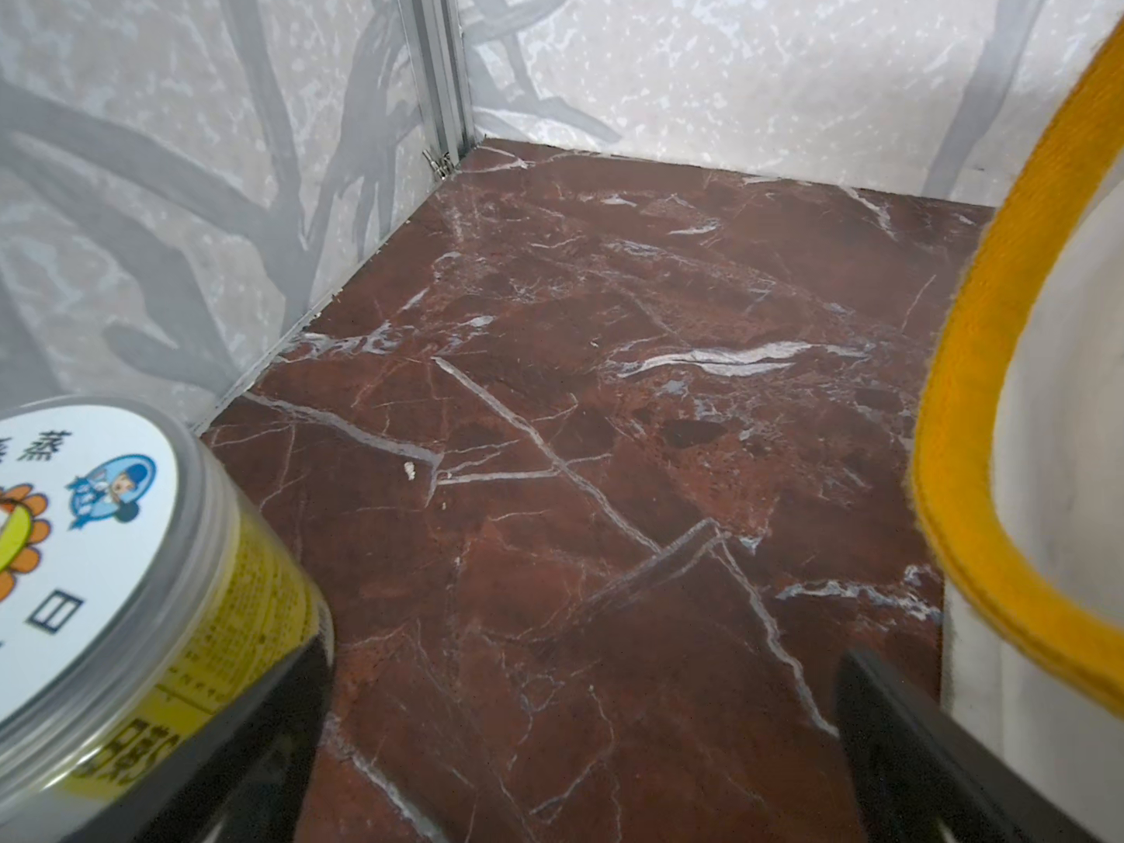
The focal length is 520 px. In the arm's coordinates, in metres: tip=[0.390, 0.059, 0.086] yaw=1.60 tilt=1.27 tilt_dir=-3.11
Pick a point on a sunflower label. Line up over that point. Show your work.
Sunflower label: pixel (0, 542)
Where the gripper would land: (583, 772)
Offset right in the picture: about -0.116 m
Offset up in the picture: about 0.020 m
Picture right, in the arm's axes = (cos(yaw), sin(yaw)) = (cos(1.60), sin(1.60)) = (-0.029, 1.000)
Picture up, in the arm's axes = (-sin(yaw), cos(yaw)) = (-1.000, -0.029)
Move = offset right * picture right + offset up * picture up = -0.116 * (-0.029, 1.000) + 0.020 * (-1.000, -0.029) = (-0.017, -0.117) m
New position = tip + move = (0.390, 0.059) + (-0.017, -0.117) = (0.373, -0.058) m
Length of the move = sqrt((-0.017)^2 + (-0.117)^2) = 0.118 m
Lined up to begin with (within 0.02 m)? 0.118 >= 0.02, so no
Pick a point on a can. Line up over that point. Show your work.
Can: pixel (72, 591)
Where the gripper would land: (583, 772)
Offset right in the picture: about -0.096 m
Offset up in the picture: about 0.012 m
Picture right, in the arm's axes = (cos(yaw), sin(yaw)) = (cos(1.60), sin(1.60)) = (-0.029, 1.000)
Picture up, in the arm's axes = (-sin(yaw), cos(yaw)) = (-1.000, -0.029)
Move = offset right * picture right + offset up * picture up = -0.096 * (-0.029, 1.000) + 0.012 * (-1.000, -0.029) = (-0.009, -0.096) m
New position = tip + move = (0.390, 0.059) + (-0.009, -0.096) = (0.381, -0.037) m
Length of the move = sqrt((-0.009)^2 + (-0.096)^2) = 0.096 m
Lined up to begin with (within 0.02 m)? 0.096 >= 0.02, so no
